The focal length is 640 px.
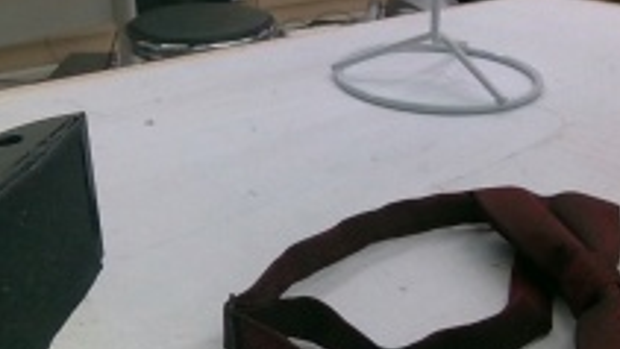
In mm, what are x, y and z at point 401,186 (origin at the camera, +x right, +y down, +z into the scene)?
(42, 5, 290)

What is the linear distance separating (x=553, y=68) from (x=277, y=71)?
0.642 ft

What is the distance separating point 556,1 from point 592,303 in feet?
1.788

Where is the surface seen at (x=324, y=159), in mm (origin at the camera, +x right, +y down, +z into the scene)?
(8, -8, 315)

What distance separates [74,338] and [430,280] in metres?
0.118

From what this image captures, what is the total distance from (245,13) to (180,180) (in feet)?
3.871

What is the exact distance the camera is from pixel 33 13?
1815 mm

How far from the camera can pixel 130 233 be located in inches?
10.13

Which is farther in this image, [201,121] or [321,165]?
[201,121]

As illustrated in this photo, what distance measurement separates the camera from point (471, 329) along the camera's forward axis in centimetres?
19.2

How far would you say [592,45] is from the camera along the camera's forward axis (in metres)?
0.499

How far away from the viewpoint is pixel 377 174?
0.984 feet

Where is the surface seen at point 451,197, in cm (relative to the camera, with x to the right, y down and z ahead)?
(5.6, 0.9, 25.5)

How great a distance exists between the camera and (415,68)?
44.1 centimetres

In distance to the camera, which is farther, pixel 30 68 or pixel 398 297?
pixel 30 68

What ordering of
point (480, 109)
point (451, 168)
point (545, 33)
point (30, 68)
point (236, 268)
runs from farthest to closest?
point (30, 68)
point (545, 33)
point (480, 109)
point (451, 168)
point (236, 268)

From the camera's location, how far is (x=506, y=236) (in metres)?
0.227

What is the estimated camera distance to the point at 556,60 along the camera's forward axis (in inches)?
18.16

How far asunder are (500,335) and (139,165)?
0.188 m

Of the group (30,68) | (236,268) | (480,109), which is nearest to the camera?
(236,268)

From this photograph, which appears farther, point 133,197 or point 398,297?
point 133,197

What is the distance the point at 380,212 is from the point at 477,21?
0.375m

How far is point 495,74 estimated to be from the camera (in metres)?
0.434
